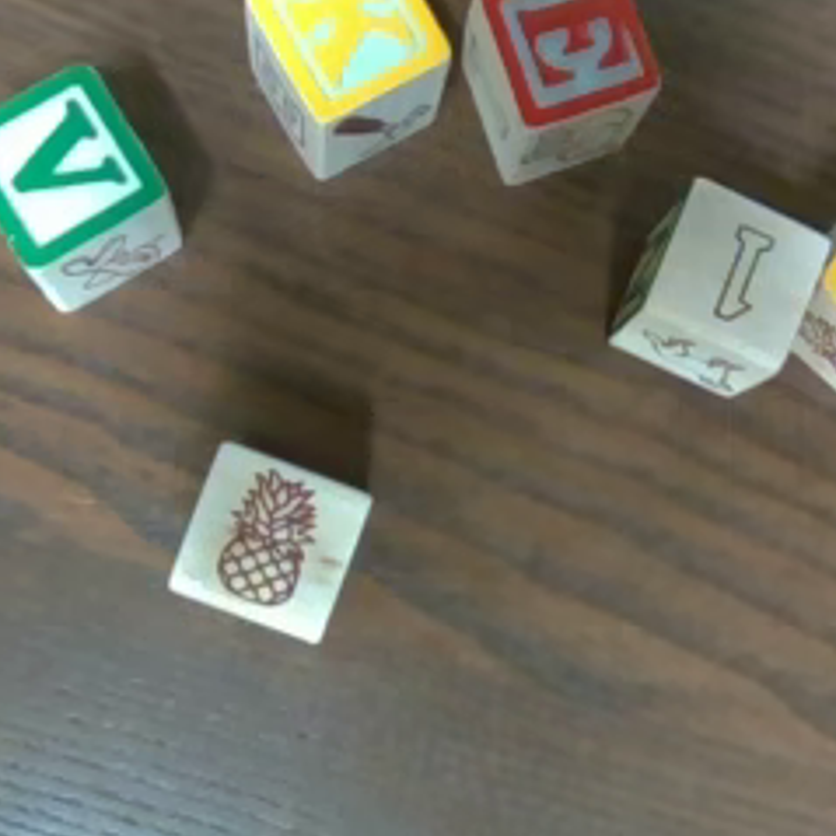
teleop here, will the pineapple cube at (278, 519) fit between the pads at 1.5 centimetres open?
no

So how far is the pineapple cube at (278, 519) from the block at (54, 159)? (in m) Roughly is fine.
approx 0.08 metres

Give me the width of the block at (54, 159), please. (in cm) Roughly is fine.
Probably around 3 centimetres.

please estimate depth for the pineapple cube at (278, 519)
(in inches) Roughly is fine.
I'd say 8 inches.

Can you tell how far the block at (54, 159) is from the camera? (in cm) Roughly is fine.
That's 21 centimetres.

